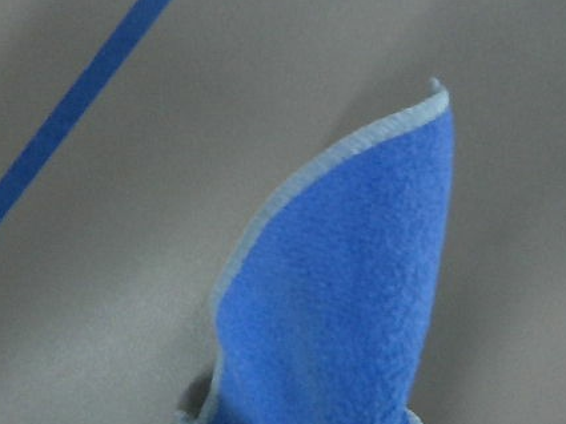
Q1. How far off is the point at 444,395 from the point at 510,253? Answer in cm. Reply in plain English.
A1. Around 6.5 centimetres, point to point.

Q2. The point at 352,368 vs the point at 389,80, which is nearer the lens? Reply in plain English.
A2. The point at 352,368, I think.

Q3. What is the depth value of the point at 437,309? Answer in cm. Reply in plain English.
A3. 25.3 centimetres from the camera.

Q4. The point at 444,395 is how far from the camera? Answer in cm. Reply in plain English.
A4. The depth is 25.8 centimetres.

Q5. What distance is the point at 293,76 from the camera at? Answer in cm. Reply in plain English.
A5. Its depth is about 24.1 centimetres.

